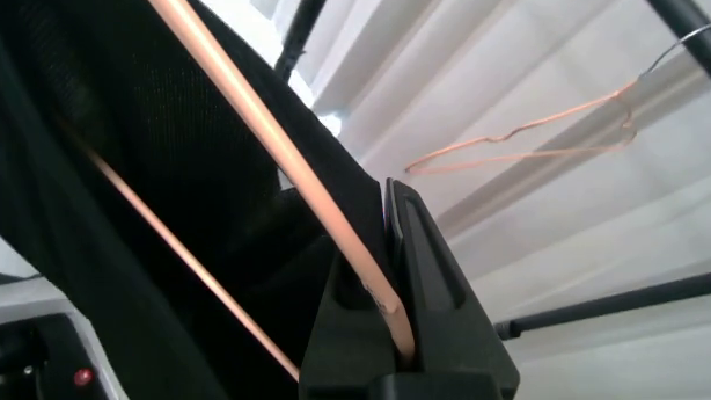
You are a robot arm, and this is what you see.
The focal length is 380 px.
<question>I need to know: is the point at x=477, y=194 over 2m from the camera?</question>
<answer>Nope.</answer>
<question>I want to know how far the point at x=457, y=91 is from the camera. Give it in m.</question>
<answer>1.035m.</answer>
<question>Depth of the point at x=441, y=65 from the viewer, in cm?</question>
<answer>106.1cm.</answer>
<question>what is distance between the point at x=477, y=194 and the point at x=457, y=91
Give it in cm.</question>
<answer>29.0cm.</answer>
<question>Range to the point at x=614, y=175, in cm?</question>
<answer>78.2cm.</answer>
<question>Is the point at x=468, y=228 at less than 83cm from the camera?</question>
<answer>Nope.</answer>
